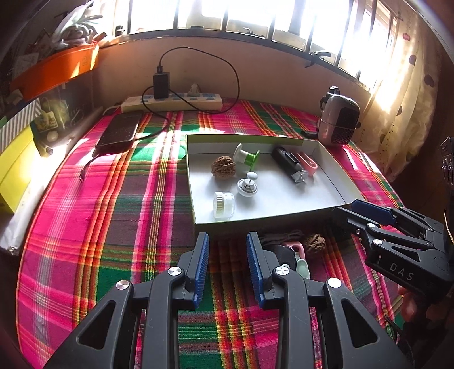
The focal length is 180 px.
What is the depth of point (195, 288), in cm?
7.0
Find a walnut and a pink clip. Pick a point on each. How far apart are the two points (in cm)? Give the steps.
Walnut: pixel (223, 167), depth: about 21.1 cm
Pink clip: pixel (308, 164), depth: about 25.8 cm
Gap in the image plane: about 13.6 cm
Depth gap = 25.8 - 21.1 = 4.7 cm
Straight-line distance = sqrt(gap in the image plane^2 + depth gap^2) = sqrt(13.6^2 + 4.7^2) = 14.4 cm
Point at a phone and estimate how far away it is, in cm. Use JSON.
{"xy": [121, 130], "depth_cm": 26.7}
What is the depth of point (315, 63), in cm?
40.7
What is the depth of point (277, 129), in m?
0.378
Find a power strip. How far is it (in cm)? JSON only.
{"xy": [173, 102], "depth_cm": 36.1}
